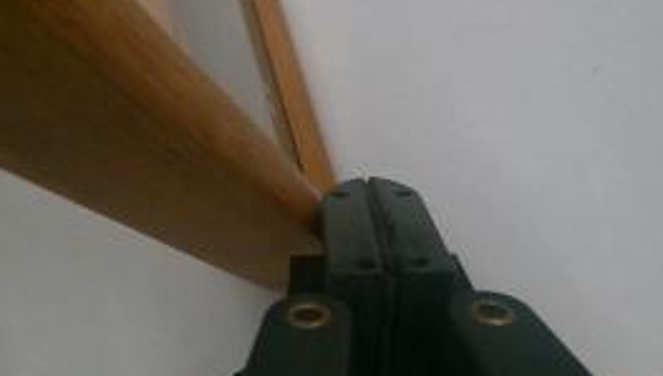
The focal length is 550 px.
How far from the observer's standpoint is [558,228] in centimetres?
14.8

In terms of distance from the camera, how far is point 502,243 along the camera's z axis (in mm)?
144

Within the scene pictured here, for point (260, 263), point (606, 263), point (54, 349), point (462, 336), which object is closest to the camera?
point (462, 336)

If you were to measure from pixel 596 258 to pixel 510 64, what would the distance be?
2.54 inches

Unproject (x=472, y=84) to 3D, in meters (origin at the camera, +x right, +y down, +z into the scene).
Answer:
(0.043, -0.031, 0.166)

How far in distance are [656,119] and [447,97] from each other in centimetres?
6.7

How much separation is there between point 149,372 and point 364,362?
0.06m

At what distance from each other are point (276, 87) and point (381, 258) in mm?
88

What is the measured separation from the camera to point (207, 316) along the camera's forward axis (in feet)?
0.36

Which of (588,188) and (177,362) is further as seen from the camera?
(588,188)

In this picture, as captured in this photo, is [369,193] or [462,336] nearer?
[462,336]

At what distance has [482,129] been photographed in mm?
159

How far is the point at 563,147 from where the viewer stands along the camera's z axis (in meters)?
0.16

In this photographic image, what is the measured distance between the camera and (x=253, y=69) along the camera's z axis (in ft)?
0.52

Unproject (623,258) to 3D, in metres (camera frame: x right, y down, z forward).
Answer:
(0.078, 0.019, 0.147)

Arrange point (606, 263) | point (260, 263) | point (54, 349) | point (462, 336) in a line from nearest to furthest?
point (462, 336) < point (260, 263) < point (54, 349) < point (606, 263)

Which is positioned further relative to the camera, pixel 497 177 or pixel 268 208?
pixel 497 177

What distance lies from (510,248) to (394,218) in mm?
65

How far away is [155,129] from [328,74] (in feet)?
0.34

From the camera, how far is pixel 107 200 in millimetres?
70

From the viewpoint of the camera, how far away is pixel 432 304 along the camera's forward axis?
77 millimetres

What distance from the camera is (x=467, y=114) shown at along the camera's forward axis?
0.16 m

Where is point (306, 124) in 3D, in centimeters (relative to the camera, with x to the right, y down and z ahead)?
(-0.7, -1.7, 14.9)
